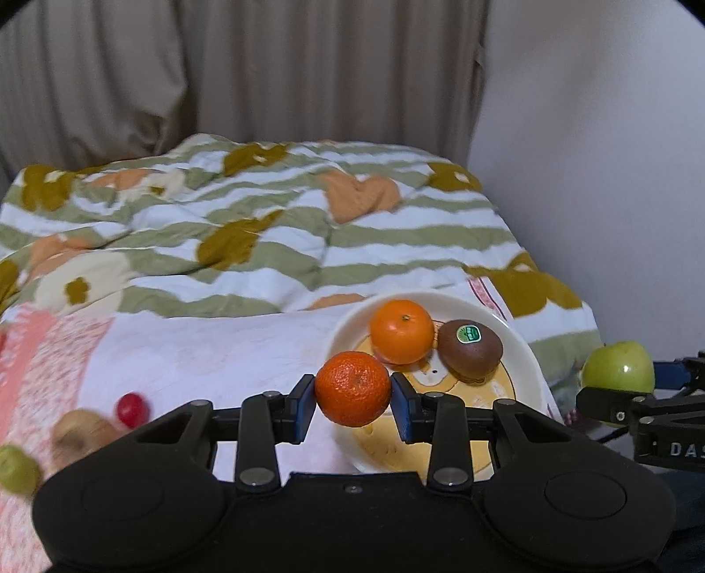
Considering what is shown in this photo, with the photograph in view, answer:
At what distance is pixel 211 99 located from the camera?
3.213 feet

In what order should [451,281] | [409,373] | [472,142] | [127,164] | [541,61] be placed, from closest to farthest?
[409,373] → [451,281] → [541,61] → [127,164] → [472,142]

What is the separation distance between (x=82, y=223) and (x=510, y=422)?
3.342 feet

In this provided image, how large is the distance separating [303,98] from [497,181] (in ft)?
2.604

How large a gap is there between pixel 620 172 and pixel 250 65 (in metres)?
1.230

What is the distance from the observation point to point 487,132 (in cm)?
102.5

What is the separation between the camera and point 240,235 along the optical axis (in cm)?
66.5

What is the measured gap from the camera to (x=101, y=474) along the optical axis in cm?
4.9

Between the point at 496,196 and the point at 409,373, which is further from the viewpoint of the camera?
the point at 496,196

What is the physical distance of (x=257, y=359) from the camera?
29.3cm

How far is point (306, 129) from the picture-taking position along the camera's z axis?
118.2 cm

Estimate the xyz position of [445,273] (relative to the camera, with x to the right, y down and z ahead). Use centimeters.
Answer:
(17.3, -6.4, 59.9)

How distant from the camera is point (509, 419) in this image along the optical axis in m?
0.089

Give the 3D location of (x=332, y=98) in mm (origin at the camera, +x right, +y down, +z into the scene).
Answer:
(-78, -801, 1081)

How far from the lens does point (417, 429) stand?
0.345ft

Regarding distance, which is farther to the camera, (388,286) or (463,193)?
(463,193)

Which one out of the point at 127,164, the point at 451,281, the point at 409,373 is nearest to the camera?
the point at 409,373

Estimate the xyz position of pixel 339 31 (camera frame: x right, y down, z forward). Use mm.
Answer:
(-48, -985, 863)

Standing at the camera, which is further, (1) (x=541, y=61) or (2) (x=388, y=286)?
(1) (x=541, y=61)

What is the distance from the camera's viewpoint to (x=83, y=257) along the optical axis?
22.50 inches

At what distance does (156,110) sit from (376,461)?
1237mm

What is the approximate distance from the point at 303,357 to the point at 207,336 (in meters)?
0.106

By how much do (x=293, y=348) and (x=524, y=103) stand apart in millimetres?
1018
